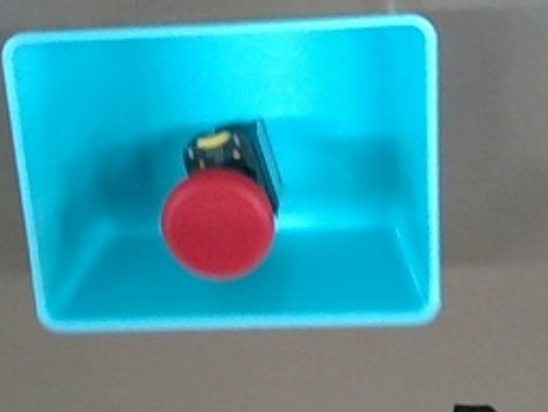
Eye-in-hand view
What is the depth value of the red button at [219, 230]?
Depth: 27.8 centimeters.

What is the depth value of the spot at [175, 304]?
Depth: 31.1 centimeters.

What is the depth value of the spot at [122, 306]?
Depth: 31.1 centimeters.

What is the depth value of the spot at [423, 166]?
Depth: 28.7 centimeters.

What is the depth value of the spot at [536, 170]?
Depth: 34.7 centimeters.

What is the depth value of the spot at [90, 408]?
Depth: 39.6 centimeters.

